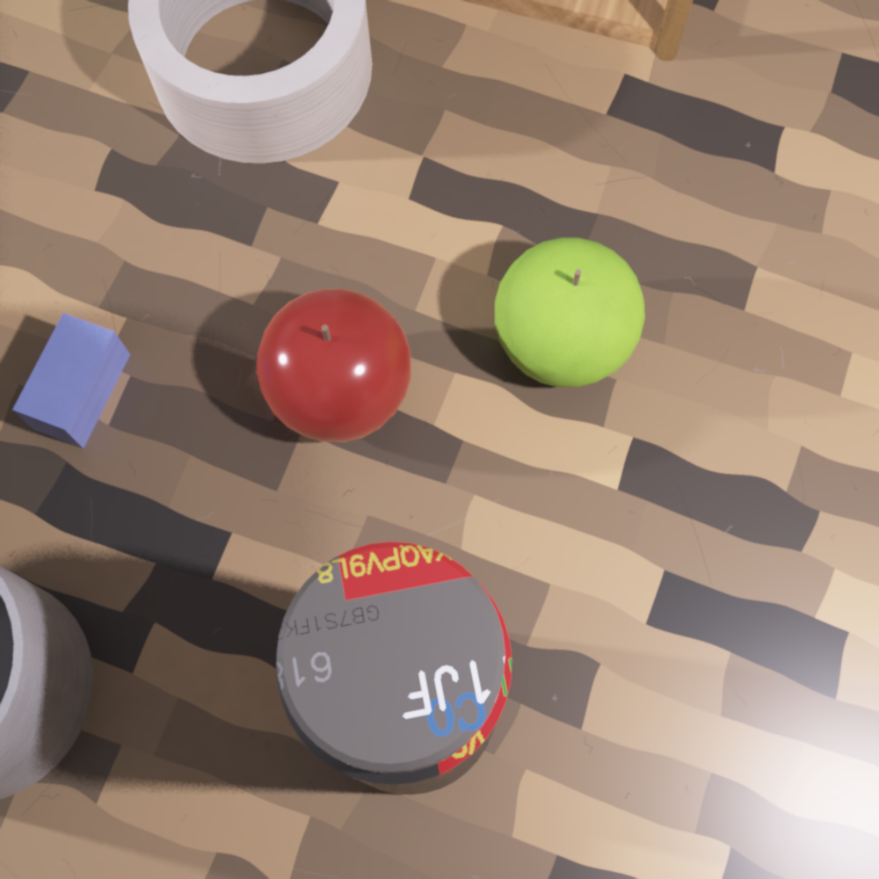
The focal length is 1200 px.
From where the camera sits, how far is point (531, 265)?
473 mm

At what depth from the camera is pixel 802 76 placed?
55.7 cm

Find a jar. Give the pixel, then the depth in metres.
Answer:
(394,666), 0.325 metres

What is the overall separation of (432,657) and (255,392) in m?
0.22

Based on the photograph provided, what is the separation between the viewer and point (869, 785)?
46.1cm

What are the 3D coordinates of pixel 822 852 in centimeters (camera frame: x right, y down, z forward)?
(14.5, 15.6, 45.4)

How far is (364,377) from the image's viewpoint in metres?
0.46

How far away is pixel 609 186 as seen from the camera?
541mm

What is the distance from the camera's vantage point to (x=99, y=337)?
49.3 centimetres

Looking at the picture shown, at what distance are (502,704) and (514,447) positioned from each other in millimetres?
179

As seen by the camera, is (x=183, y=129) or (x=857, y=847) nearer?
(x=857, y=847)

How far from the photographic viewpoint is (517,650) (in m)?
0.48

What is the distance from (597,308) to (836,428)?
0.12 metres

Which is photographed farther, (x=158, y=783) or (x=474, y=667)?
(x=158, y=783)

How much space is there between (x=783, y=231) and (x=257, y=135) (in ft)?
0.77

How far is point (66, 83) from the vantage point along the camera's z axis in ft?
1.84

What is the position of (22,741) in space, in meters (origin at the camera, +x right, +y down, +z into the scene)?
(-0.145, 0.105, 0.417)

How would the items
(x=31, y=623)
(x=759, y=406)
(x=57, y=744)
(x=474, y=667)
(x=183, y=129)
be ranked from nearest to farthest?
(x=474, y=667), (x=31, y=623), (x=57, y=744), (x=759, y=406), (x=183, y=129)
